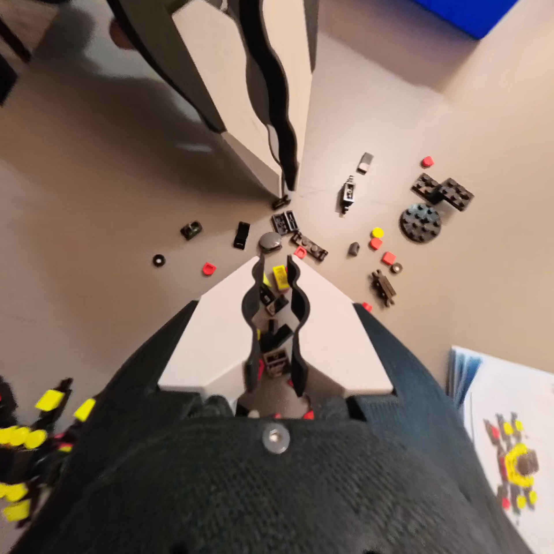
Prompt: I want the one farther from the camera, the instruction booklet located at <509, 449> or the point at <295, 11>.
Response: Probably the instruction booklet located at <509, 449>.

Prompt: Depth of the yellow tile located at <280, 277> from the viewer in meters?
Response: The depth is 0.16 metres.

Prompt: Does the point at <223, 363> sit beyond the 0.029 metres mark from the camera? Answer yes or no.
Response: Yes

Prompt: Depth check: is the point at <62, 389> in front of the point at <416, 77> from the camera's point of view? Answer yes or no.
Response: Yes

